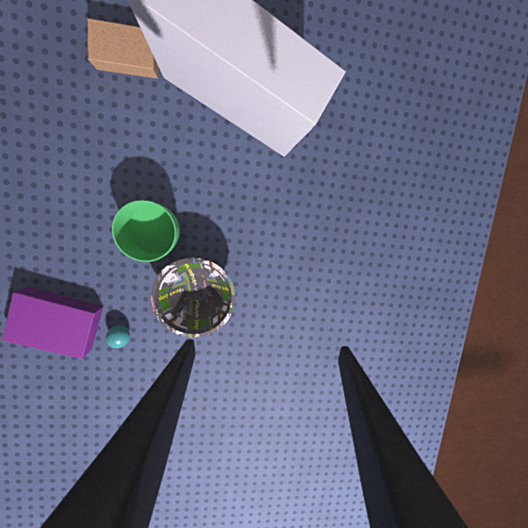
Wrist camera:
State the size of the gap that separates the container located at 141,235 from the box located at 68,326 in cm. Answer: 9.1 centimetres
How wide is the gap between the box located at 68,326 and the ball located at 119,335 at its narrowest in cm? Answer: 1.7 centimetres
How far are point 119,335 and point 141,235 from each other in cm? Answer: 13.2 centimetres
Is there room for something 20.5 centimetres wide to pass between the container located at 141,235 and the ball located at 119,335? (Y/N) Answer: N
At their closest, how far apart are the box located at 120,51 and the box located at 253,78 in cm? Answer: 0.7 centimetres
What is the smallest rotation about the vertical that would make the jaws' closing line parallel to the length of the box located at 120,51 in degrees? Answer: 3 deg
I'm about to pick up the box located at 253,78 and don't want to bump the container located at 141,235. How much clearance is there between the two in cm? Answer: 13.3 centimetres
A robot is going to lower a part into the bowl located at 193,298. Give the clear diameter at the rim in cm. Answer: 9.1 centimetres
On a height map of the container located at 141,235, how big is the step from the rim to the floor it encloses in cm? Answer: 4.2 centimetres
